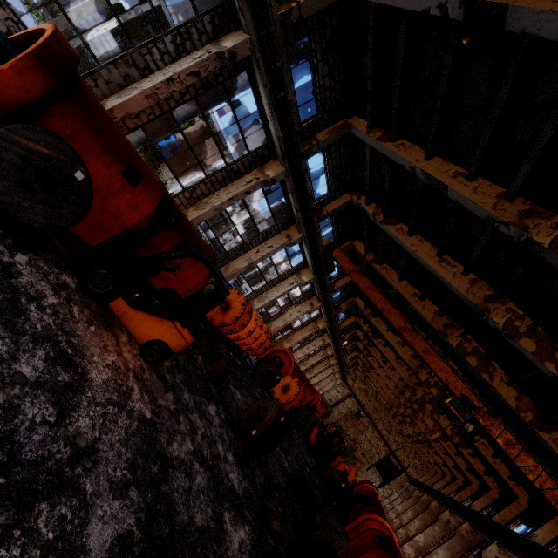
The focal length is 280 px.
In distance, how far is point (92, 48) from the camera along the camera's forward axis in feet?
126

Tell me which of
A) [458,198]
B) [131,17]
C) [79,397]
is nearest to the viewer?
[79,397]

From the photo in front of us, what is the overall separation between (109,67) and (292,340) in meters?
23.1

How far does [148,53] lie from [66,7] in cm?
4478

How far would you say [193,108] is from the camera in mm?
10453

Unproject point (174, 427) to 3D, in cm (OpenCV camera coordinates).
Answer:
(-213, 303, 570)

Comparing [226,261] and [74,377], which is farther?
[226,261]

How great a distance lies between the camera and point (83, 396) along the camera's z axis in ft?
13.2

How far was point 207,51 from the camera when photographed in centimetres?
823

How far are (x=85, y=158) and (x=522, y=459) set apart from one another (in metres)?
17.6

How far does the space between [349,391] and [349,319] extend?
908 inches

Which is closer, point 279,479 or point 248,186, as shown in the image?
point 279,479

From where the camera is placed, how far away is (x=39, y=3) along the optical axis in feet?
72.6

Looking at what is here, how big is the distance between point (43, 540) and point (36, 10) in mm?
29005

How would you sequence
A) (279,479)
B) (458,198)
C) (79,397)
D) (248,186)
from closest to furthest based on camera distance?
1. (79,397)
2. (458,198)
3. (279,479)
4. (248,186)

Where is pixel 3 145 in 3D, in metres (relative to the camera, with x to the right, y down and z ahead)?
(-3.80, -1.85, 3.85)

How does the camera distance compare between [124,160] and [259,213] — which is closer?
[124,160]

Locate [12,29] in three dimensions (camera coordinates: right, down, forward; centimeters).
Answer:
(-632, -593, 662)

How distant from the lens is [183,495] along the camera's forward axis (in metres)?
4.88

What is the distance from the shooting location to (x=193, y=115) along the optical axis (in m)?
10.6

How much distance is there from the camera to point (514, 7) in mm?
5480

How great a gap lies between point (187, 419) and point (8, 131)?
605cm

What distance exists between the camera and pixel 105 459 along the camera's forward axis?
3832mm
